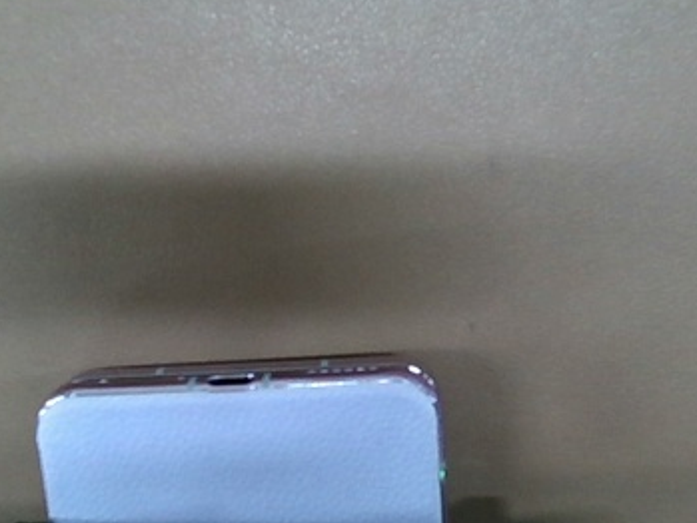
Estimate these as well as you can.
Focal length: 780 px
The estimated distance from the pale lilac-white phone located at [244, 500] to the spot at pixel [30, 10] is 4 in.
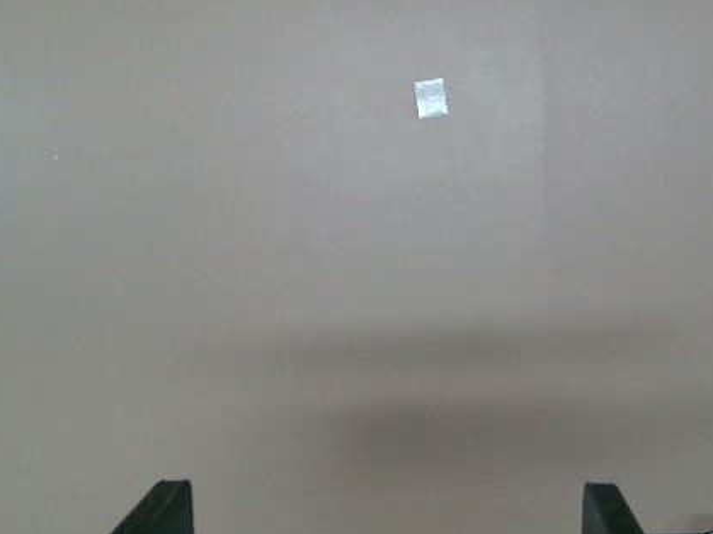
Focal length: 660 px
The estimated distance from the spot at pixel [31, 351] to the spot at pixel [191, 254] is 7 in.
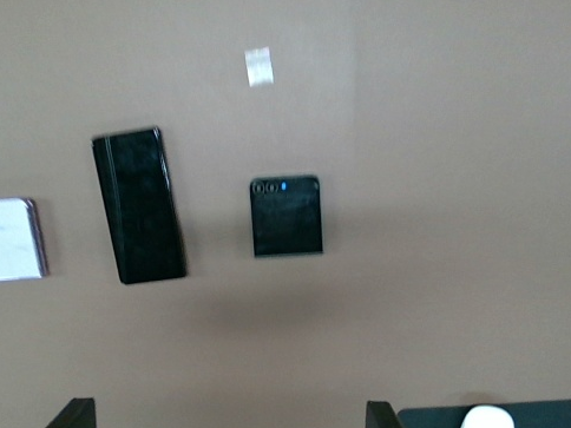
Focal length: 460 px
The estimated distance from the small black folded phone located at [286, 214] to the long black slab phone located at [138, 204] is 6 in.
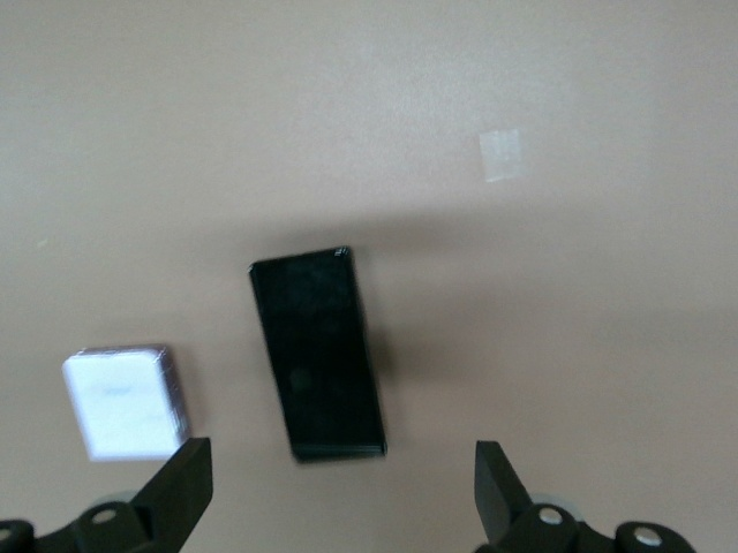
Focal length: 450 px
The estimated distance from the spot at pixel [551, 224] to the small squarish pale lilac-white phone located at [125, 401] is 13 in.
